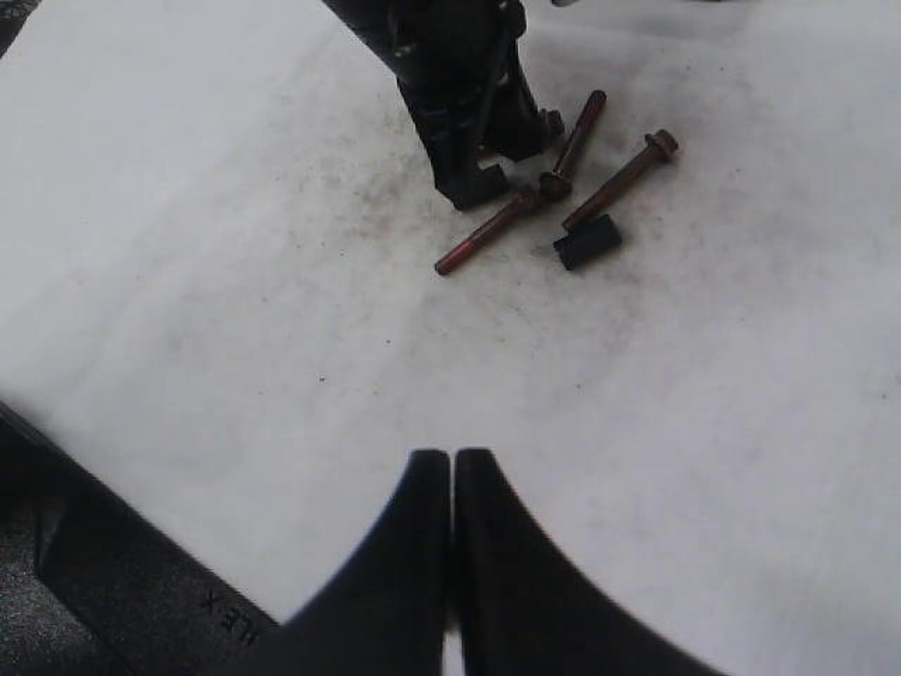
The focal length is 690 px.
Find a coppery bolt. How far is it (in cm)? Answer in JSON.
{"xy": [662, 148], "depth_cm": 38.0}
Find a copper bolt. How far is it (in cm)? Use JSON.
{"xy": [555, 182], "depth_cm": 39.5}
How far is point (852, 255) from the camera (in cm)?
33.4
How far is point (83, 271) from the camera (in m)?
0.544
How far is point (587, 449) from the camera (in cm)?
34.8
